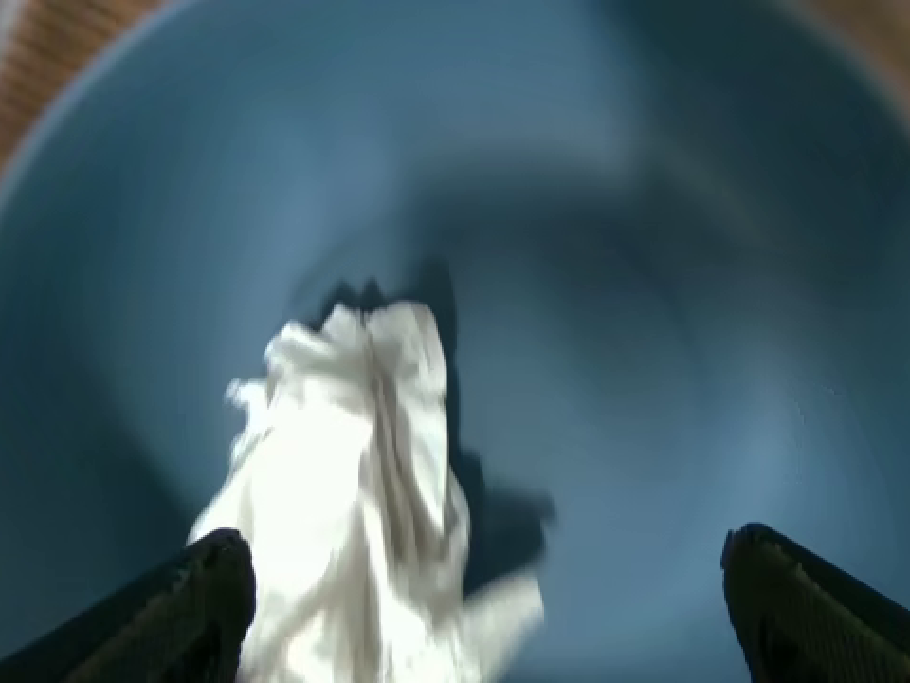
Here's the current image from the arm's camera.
Is the gripper more to the left than the dark blue dish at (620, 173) is?

Yes.

What is the forward (approach-axis) distance from the jaw tips to the dark blue dish?

About 8.9 centimetres.

